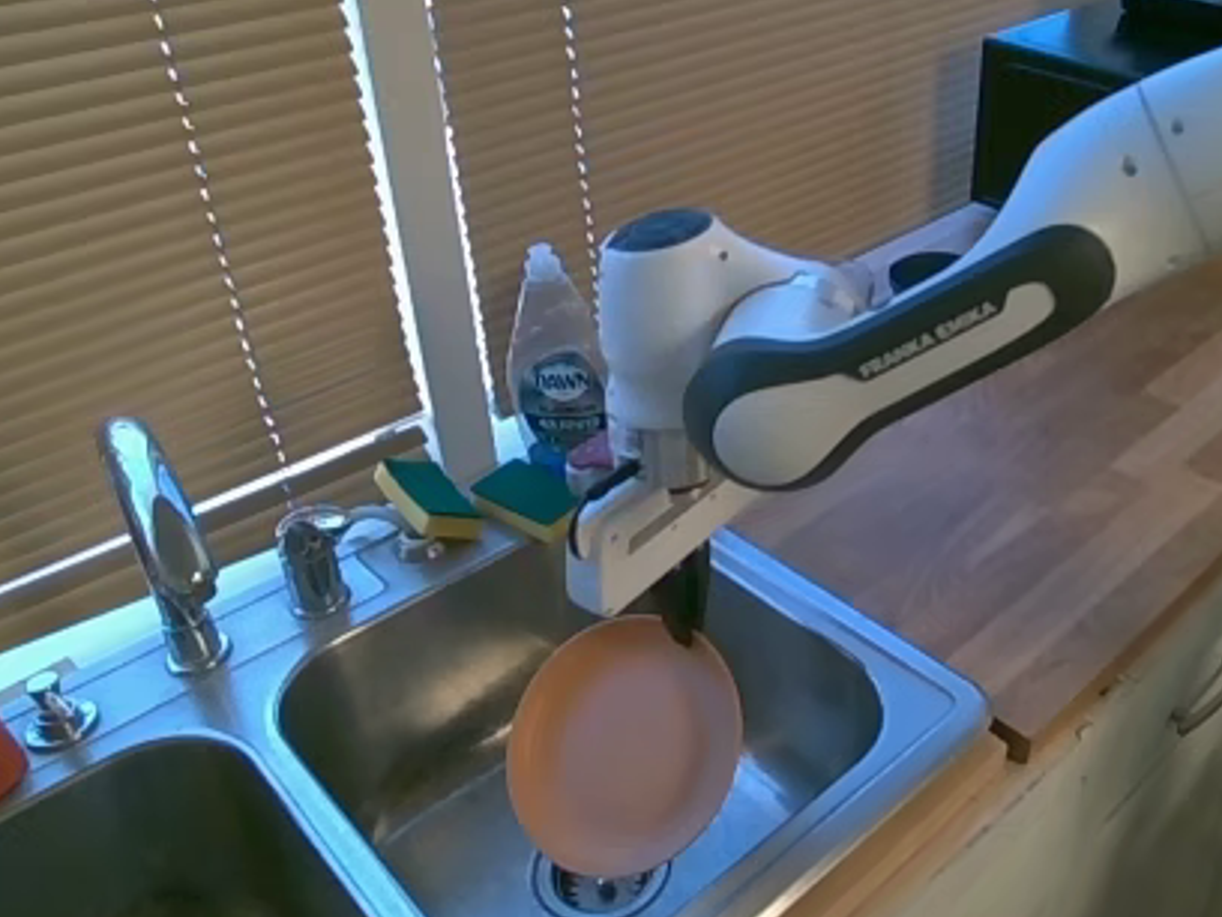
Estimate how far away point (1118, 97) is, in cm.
68.4
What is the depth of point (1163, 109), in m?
0.659
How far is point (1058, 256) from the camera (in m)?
0.648
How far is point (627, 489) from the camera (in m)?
0.822
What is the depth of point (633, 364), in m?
0.780
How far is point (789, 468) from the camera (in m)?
0.697
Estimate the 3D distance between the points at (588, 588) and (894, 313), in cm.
30.1
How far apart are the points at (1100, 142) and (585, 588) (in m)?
0.440
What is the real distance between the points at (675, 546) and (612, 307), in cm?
19.6
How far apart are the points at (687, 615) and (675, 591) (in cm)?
3.3
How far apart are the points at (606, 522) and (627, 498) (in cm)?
2.6
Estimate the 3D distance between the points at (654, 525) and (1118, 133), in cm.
40.4
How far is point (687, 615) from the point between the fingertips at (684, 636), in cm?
3.5
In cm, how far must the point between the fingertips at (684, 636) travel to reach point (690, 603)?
4.3
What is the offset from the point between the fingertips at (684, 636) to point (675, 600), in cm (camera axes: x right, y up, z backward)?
-0.4, 3.6, 4.2
